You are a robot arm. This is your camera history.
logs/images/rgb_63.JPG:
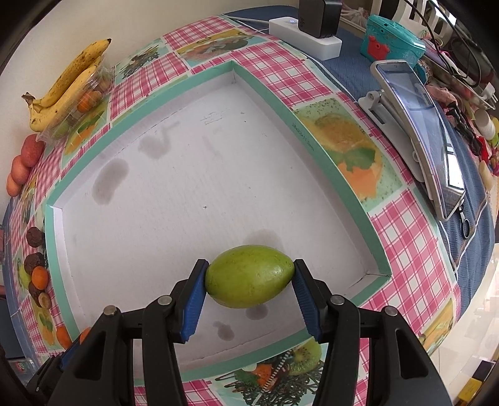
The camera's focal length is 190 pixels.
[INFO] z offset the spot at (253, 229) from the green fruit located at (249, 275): 1.6 inches
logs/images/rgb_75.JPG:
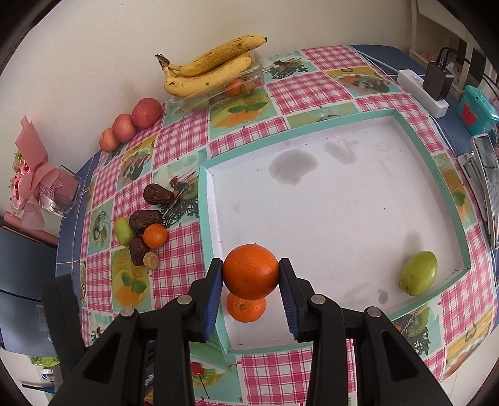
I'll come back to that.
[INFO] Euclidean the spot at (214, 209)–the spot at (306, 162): 5.1 inches
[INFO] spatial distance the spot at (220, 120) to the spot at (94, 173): 17.1 inches
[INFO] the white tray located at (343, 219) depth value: 7.4 inches
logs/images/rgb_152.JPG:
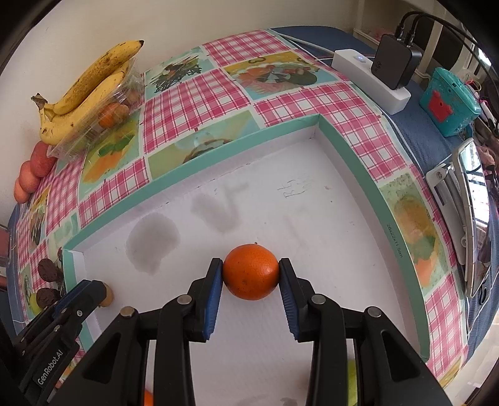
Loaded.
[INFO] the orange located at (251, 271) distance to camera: 4.0 inches
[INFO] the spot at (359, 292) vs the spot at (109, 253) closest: The spot at (359, 292)
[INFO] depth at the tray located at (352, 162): 4.8 inches
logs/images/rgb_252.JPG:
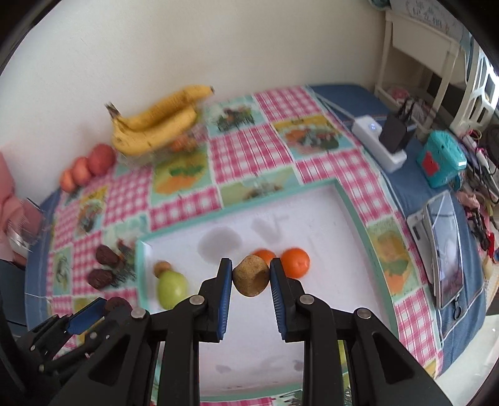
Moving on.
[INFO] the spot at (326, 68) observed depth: 13.8 inches
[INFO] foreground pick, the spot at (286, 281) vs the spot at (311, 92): The spot at (286, 281)
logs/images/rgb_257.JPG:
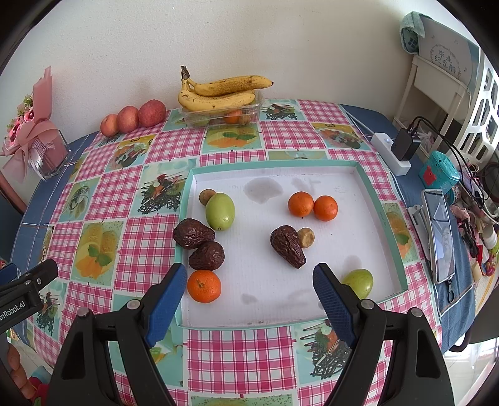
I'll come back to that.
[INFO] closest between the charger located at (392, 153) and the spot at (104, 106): The charger located at (392, 153)
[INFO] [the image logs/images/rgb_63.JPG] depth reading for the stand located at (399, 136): 5.4 inches
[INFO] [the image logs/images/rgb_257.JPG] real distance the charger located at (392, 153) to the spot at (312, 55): 12.8 inches
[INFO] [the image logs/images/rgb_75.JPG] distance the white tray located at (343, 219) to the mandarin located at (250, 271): 5.3 inches
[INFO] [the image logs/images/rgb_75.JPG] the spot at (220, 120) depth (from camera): 11.6 inches
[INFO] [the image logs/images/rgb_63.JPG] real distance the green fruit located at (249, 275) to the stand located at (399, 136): 7.5 inches
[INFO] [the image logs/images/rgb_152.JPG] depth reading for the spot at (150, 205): 5.9 inches
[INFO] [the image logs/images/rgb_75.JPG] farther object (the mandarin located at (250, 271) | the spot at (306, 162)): The spot at (306, 162)
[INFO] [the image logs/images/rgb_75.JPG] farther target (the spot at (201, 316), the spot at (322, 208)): The spot at (322, 208)
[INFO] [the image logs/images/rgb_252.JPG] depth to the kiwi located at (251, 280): 4.3 inches
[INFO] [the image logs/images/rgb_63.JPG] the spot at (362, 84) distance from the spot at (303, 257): 8.4 inches
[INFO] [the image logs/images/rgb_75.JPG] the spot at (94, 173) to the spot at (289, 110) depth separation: 6.8 inches
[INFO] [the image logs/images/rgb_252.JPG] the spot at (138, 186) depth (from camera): 12.4 inches
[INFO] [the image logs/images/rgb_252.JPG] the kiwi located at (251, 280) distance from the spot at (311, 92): 17.3 inches
